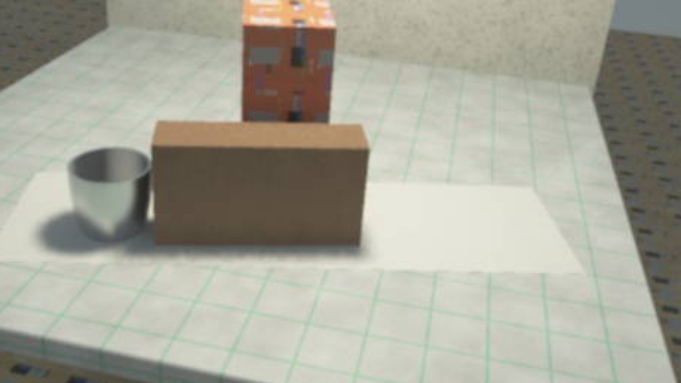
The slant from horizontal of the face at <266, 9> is 0 degrees.
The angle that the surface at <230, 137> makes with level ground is 0 degrees.
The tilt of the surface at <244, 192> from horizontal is 90 degrees.
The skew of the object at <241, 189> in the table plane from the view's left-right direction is 7 degrees.
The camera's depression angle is 29 degrees.
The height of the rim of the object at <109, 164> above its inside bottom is 3 inches.
